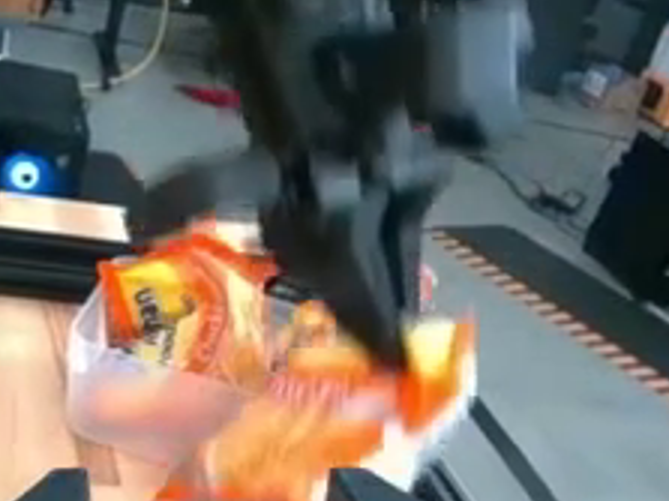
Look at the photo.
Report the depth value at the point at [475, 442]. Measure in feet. 7.9 feet
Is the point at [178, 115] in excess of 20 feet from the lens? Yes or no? No
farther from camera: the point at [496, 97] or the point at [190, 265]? The point at [190, 265]
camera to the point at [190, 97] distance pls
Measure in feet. 14.4 feet
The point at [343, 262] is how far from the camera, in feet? 1.3 feet
